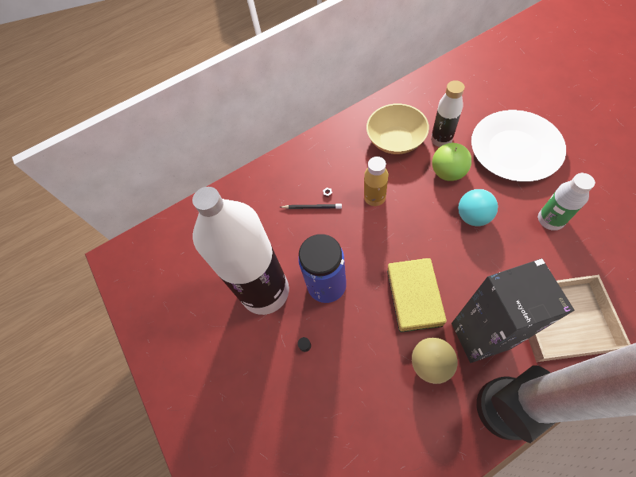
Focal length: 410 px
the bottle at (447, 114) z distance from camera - 749 millimeters.
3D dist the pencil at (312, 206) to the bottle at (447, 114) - 301 millimeters.
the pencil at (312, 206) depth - 787 millimeters.
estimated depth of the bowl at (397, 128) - 857 millimeters.
